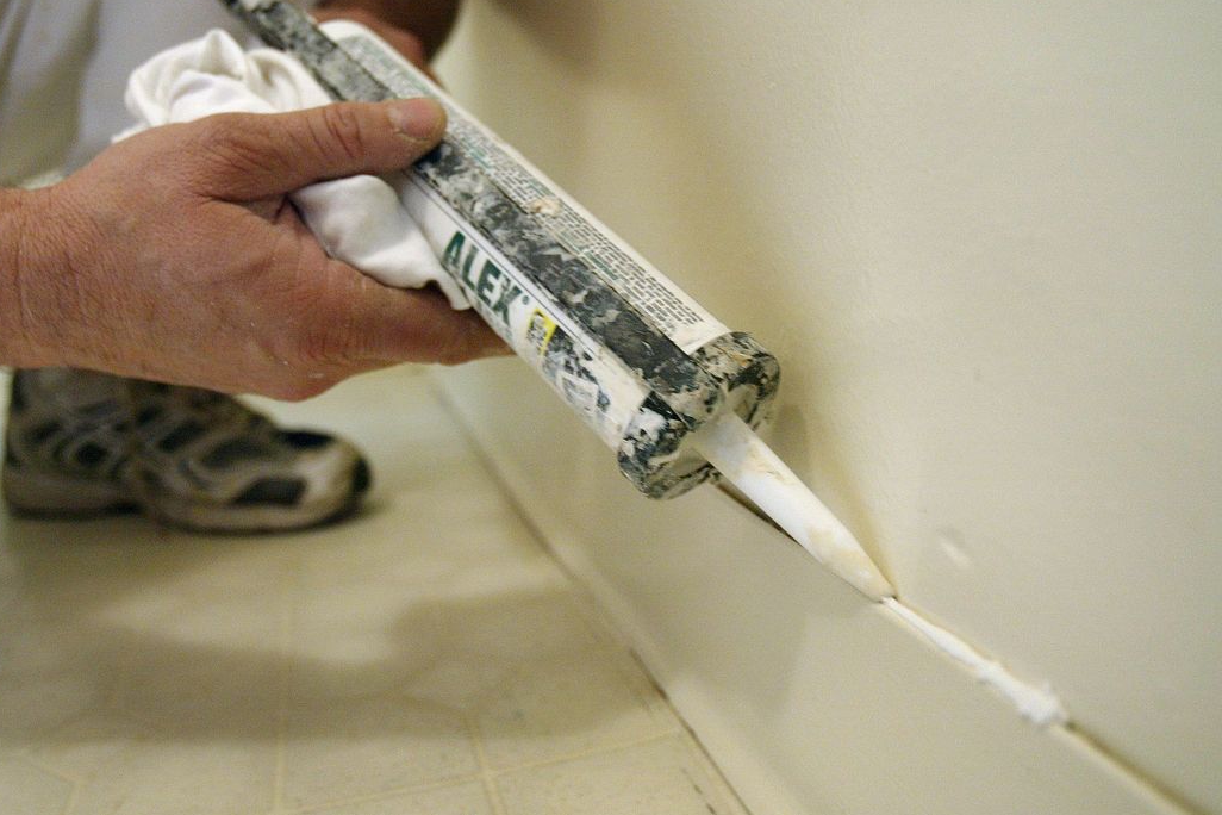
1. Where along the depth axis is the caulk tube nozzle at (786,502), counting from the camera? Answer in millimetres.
Roughly 311 mm
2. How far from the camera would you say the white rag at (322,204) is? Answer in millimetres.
Roughly 391 mm
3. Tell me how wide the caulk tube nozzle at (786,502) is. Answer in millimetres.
Roughly 15 mm
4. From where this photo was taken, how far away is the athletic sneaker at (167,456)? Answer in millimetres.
Roughly 640 mm
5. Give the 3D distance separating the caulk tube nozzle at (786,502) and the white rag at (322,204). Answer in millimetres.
Roughly 202 mm
